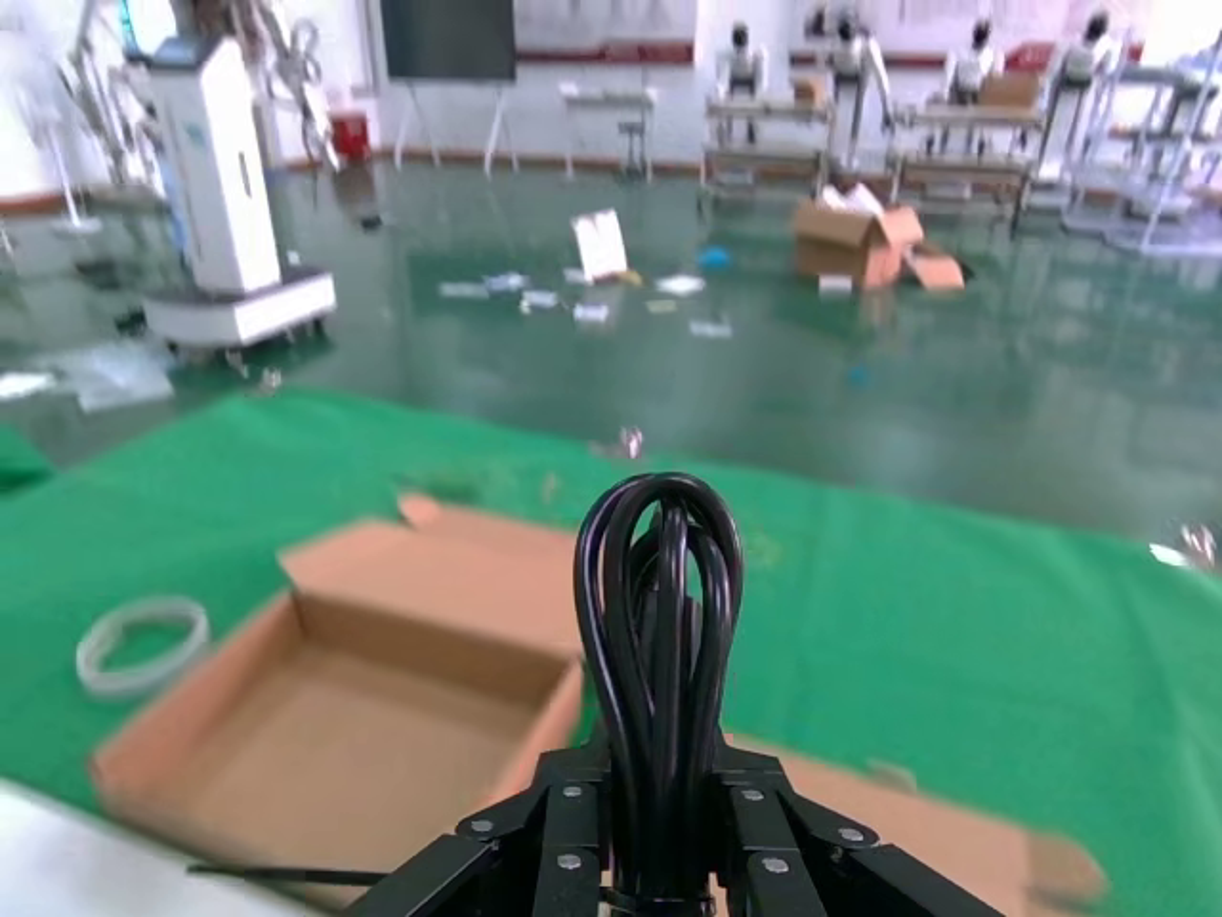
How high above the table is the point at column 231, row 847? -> 2.3 centimeters
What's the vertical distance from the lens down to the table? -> 41.2 centimeters
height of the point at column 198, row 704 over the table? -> 2.8 centimeters
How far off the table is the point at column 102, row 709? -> 0.0 centimeters
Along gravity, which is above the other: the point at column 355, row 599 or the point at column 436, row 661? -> the point at column 355, row 599
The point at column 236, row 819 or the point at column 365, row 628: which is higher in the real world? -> the point at column 365, row 628
